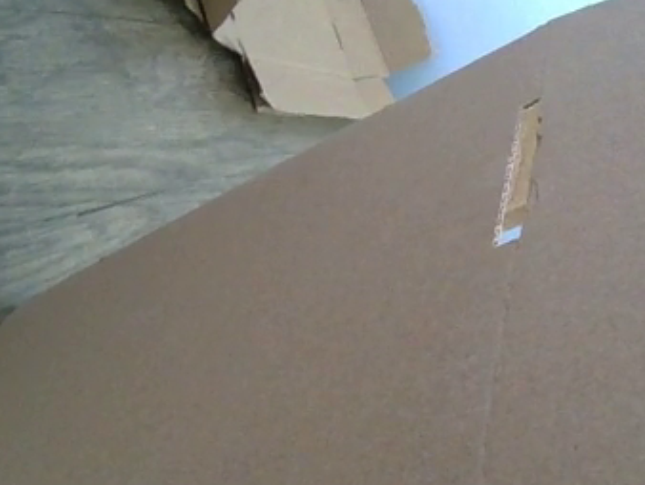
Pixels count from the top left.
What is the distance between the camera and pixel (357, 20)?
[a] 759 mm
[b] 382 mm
a
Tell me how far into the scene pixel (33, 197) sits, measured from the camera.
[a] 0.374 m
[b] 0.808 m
a
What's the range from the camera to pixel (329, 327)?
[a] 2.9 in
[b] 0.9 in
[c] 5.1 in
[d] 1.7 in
c
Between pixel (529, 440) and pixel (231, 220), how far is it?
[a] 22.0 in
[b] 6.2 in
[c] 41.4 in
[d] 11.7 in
b
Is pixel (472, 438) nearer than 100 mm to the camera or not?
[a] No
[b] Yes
b
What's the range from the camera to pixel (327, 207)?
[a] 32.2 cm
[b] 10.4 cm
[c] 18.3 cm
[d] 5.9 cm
c
